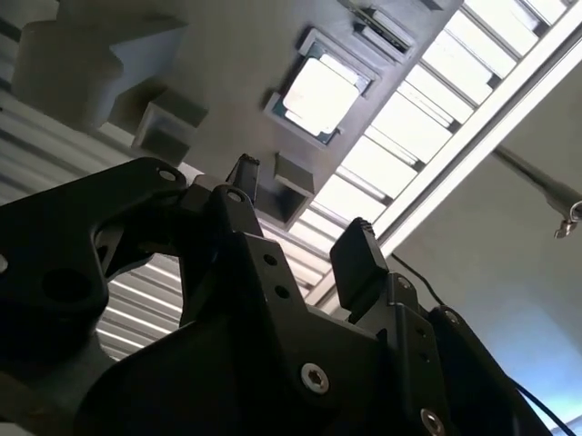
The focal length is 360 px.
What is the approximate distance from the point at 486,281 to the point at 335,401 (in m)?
1.617

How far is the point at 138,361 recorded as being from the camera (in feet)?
0.201

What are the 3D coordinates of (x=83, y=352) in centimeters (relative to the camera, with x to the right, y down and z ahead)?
(-3.6, 2.4, 6.2)

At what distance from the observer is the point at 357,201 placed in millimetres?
314

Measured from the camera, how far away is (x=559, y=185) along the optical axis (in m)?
0.442

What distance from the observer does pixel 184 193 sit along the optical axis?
0.105 meters

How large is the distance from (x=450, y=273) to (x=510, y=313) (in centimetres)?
40.3

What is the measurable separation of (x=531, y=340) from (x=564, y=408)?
712 mm

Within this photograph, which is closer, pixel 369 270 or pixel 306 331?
pixel 306 331

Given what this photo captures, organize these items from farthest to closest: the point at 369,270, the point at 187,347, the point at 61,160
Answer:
the point at 61,160, the point at 369,270, the point at 187,347

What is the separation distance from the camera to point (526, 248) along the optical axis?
4.471ft

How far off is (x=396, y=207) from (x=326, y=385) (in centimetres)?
27.3

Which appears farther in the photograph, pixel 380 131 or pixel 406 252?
pixel 406 252

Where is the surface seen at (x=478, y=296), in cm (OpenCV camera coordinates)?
(79.2, 33.3, 150.2)

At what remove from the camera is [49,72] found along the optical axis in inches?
4.73

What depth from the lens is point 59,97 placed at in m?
0.125

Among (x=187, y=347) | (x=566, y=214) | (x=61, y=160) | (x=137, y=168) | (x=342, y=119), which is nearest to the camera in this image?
(x=187, y=347)

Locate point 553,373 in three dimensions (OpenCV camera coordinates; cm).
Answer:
(134.2, 79.9, 181.6)

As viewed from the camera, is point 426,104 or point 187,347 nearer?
point 187,347

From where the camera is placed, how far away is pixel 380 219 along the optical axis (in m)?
0.324

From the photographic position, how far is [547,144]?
1.149m

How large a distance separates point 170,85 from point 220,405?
0.244 meters
